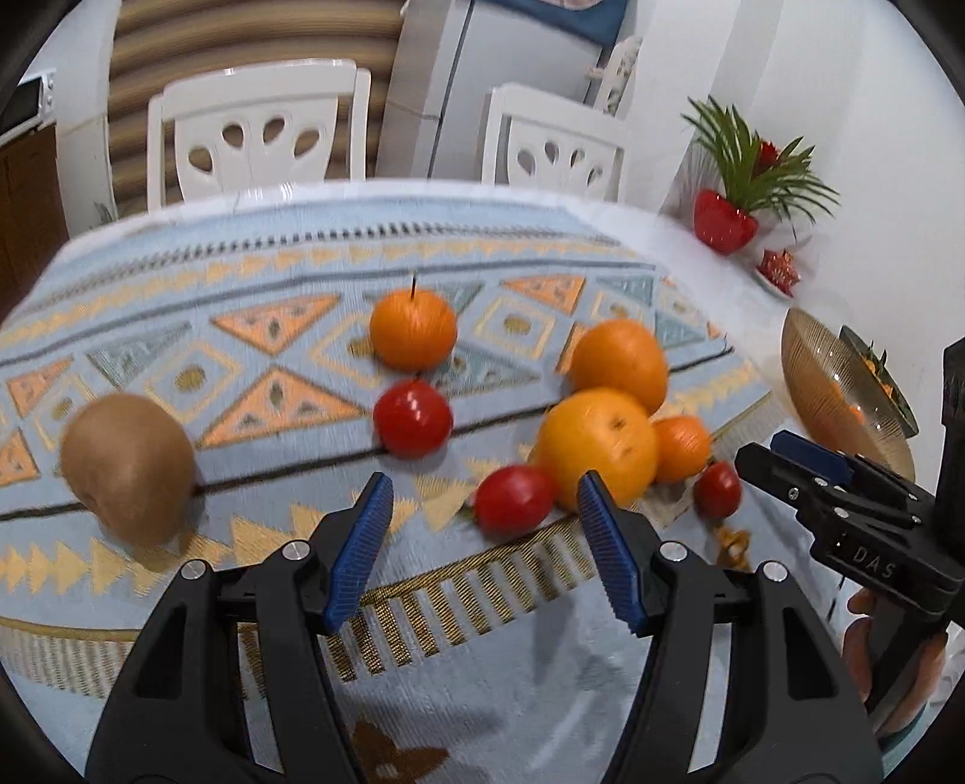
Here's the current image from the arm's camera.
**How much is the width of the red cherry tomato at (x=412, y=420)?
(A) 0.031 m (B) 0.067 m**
(A) 0.031 m

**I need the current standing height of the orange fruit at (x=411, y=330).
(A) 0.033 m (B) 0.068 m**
(A) 0.033 m

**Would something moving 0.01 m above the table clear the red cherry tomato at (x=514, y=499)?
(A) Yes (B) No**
(B) No

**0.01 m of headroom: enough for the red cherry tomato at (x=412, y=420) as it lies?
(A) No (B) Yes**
(A) No

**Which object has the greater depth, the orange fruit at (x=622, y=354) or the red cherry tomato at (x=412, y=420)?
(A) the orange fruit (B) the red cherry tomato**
(A) the orange fruit

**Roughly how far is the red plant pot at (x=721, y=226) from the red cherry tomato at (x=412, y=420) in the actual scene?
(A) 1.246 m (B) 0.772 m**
(B) 0.772 m

